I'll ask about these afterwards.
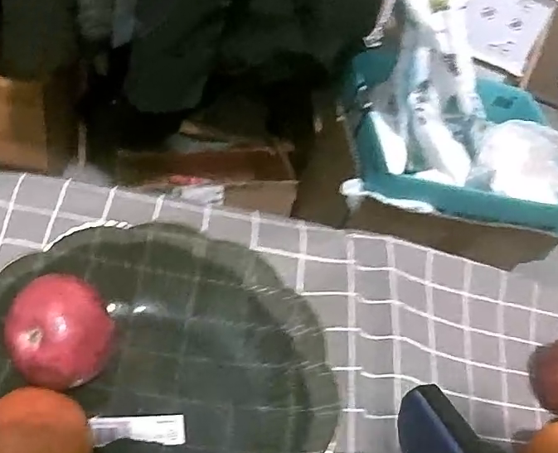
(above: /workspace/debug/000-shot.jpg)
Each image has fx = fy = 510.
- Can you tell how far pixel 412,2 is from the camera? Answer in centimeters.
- Roughly 51.6 centimetres from the viewpoint.
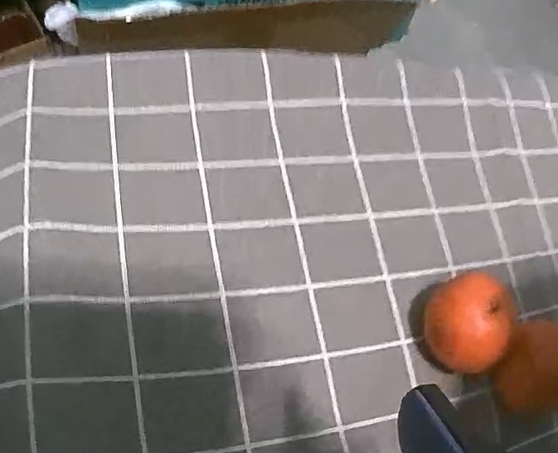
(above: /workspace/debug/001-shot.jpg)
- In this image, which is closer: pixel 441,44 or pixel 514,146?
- Pixel 514,146 is closer.
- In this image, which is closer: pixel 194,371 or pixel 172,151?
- Pixel 194,371.
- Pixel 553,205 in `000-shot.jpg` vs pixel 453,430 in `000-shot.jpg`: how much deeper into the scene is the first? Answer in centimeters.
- About 52.9 centimetres further away.
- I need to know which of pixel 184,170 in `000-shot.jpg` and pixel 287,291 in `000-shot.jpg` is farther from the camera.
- I'd go with pixel 184,170 in `000-shot.jpg`.
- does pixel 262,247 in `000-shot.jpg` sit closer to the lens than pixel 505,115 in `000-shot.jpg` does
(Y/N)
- Y
